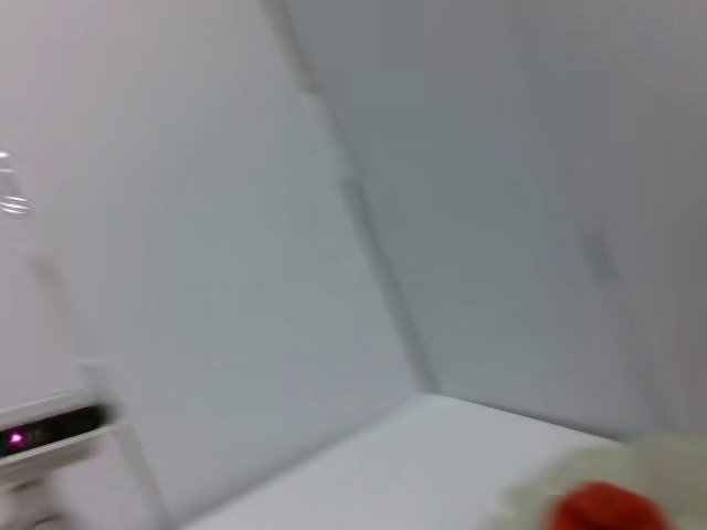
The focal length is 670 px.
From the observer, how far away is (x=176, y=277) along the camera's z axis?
84.9 cm

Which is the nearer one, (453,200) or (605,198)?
(605,198)

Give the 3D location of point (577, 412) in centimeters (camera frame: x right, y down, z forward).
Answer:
(22.4, 15.1, 69.8)

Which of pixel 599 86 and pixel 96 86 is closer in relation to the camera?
pixel 599 86

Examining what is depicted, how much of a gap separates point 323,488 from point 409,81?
1.532 ft

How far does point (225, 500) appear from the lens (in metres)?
0.85

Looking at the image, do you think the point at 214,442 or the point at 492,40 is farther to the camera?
the point at 214,442

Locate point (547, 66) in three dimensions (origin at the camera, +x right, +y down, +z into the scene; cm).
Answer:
(14.8, -15.9, 53.5)

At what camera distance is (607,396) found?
650 millimetres

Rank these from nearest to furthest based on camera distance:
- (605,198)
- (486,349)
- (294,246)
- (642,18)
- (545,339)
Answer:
(642,18), (605,198), (545,339), (486,349), (294,246)

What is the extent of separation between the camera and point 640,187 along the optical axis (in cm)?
51.5

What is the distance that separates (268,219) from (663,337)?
1.706 ft

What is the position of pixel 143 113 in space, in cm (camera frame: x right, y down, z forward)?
(-26.5, -18.7, 82.0)

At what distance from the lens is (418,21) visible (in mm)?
635

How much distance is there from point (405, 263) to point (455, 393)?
0.19 meters

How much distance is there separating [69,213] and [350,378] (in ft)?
1.41

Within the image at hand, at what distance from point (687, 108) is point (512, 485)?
31.4 cm

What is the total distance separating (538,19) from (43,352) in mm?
640

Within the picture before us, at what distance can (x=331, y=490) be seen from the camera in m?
0.77

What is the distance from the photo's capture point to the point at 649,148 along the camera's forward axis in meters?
0.49

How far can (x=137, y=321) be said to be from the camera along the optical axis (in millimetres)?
832

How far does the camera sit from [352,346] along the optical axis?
956 millimetres

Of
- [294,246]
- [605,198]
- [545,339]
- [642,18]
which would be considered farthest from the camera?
[294,246]
